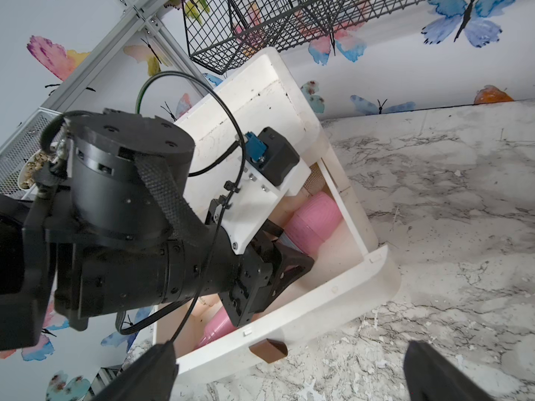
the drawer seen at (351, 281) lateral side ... right
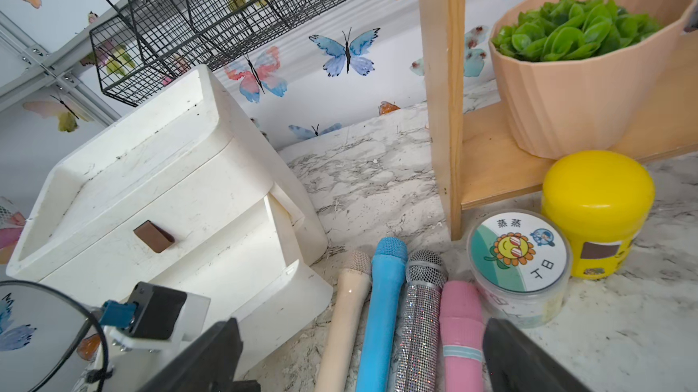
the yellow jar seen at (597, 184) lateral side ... right
